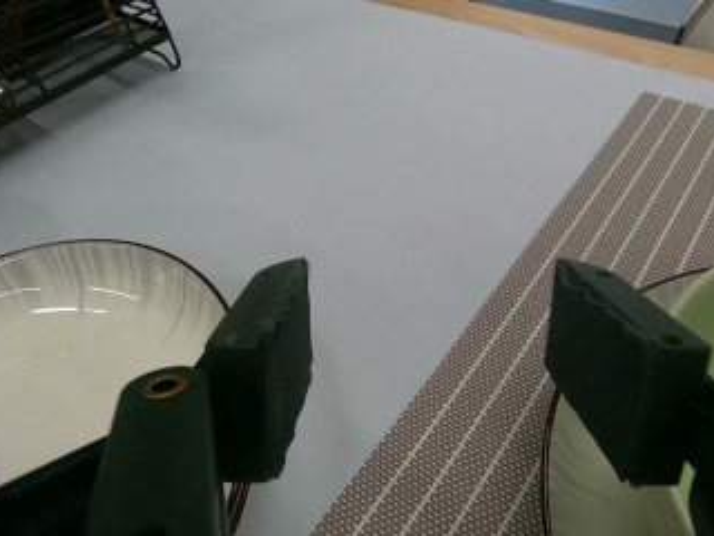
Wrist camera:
Query: Could you estimate how far the striped mat at pixel column 672, row 211 is from the camera (millimetres)?
Result: 231
Query: Taking depth into account, what's the distance between the striped mat at pixel column 672, row 211 and the spot at pixel column 177, row 59 (millimetres)?
Result: 367
Query: the depth at the spot at pixel column 364, row 396 (millimetres)?
Result: 193
Query: Quick one: depth of the spot at pixel column 208, row 233 (millimetres)?
Result: 265
Query: How far from the camera would you say the spot at pixel column 465, row 25 is (millimetres)?
Result: 383
